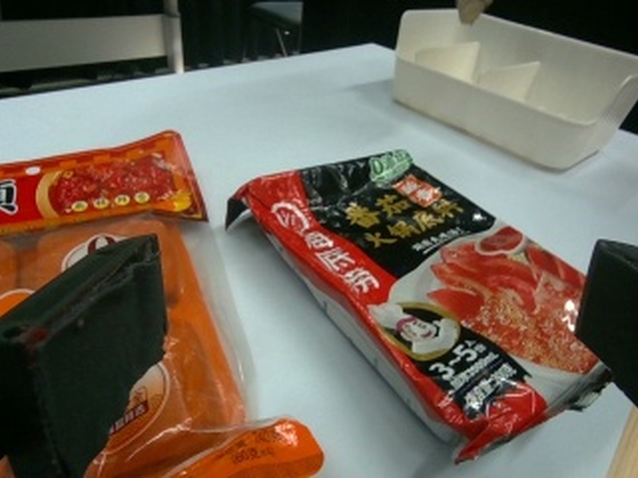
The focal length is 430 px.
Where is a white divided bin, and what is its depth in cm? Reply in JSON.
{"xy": [537, 90], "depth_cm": 49.7}
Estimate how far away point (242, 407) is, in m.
0.173
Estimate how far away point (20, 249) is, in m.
0.206
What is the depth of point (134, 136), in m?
0.353
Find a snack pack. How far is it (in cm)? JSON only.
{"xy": [447, 293], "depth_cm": 20.8}
